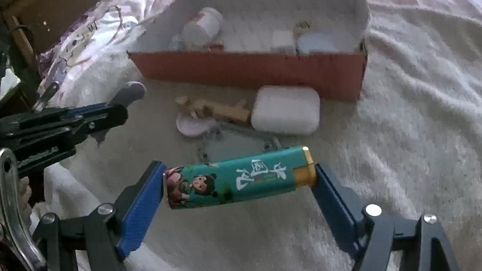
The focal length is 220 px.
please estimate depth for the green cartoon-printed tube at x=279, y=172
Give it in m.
roughly 0.106m

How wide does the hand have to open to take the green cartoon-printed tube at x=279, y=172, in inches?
roughly 0.9in

